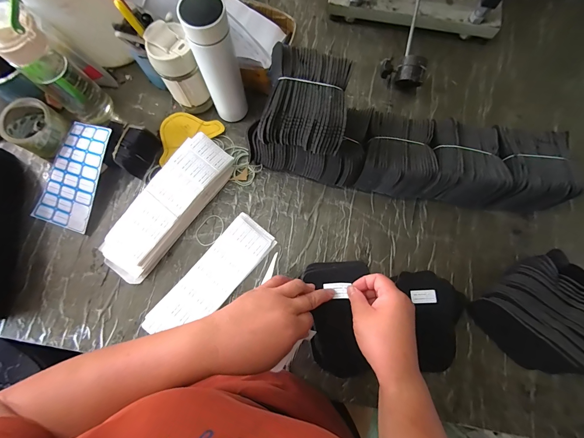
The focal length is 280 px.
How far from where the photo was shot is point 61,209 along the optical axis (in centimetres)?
52.2

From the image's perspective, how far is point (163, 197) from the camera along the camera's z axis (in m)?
0.49

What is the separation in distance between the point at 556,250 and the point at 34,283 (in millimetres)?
922

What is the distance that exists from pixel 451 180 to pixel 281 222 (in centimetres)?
30.2

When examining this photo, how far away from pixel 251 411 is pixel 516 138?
58.2 centimetres

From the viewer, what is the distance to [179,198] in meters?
0.49

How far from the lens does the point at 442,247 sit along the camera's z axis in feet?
1.72

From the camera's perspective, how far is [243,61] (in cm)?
49.7

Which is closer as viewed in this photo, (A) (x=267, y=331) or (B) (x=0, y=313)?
(A) (x=267, y=331)

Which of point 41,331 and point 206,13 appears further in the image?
point 41,331

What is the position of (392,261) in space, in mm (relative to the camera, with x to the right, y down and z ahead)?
(188, 79, 519)

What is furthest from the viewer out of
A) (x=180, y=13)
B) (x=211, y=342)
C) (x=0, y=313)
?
(x=0, y=313)

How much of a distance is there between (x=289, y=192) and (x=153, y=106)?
0.34 metres

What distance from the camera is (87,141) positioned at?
520 millimetres

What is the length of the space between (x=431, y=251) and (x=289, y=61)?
0.41m

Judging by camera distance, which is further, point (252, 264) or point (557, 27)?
point (557, 27)

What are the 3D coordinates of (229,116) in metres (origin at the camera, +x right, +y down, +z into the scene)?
(-0.129, -0.211, 0.562)

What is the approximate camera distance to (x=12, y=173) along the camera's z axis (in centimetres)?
50.7

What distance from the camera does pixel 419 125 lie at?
0.49 metres

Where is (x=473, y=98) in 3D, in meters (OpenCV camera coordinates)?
(0.387, -0.256, 0.583)

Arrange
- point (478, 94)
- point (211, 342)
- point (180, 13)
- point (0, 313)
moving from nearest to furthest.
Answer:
1. point (211, 342)
2. point (180, 13)
3. point (0, 313)
4. point (478, 94)

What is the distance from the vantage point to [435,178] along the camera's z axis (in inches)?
18.01

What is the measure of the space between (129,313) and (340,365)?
37.4cm
